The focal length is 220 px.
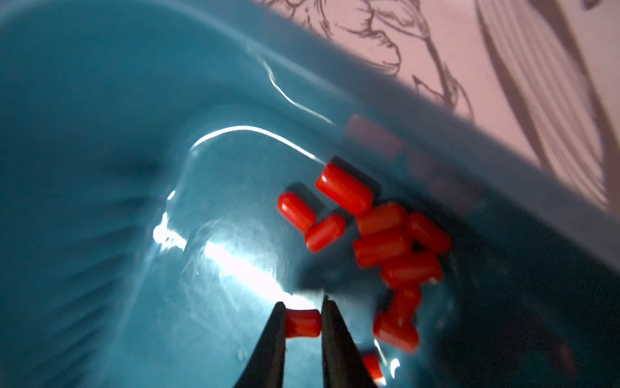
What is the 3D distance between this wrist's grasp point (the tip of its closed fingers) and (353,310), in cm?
2.5

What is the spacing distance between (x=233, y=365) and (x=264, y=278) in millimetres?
53

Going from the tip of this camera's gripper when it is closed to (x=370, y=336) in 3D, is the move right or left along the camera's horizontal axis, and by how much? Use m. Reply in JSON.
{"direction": "right", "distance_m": 0.031}

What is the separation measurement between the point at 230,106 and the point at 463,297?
0.13 meters

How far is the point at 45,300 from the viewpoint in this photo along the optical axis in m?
0.08

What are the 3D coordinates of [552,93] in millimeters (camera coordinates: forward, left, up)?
(84, -96, 35)

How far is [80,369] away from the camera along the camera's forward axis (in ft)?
0.39

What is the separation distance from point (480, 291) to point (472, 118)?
0.07m

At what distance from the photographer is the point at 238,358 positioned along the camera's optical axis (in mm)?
118

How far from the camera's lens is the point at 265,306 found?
0.362 ft

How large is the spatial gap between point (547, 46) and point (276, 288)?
0.476ft

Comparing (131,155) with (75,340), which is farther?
(75,340)

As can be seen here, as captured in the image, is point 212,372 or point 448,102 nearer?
point 448,102

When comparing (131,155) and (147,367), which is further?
(147,367)

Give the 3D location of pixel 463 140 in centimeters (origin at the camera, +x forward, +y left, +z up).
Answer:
(9.0, -6.6, 1.9)

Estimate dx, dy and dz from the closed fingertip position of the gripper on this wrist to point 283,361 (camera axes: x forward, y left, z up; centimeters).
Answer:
(-1.8, 0.8, -0.6)

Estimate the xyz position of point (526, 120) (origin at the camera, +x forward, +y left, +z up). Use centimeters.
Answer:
(8.7, -8.9, 2.6)

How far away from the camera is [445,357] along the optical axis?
10.0cm

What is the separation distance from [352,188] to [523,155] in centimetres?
7.1

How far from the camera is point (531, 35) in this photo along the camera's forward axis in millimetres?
82

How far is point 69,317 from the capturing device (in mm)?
96

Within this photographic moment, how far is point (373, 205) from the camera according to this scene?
0.10 meters

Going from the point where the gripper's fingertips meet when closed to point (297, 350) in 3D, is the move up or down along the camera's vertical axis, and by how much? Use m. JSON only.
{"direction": "down", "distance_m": 0.026}

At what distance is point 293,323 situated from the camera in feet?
0.31

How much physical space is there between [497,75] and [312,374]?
153mm
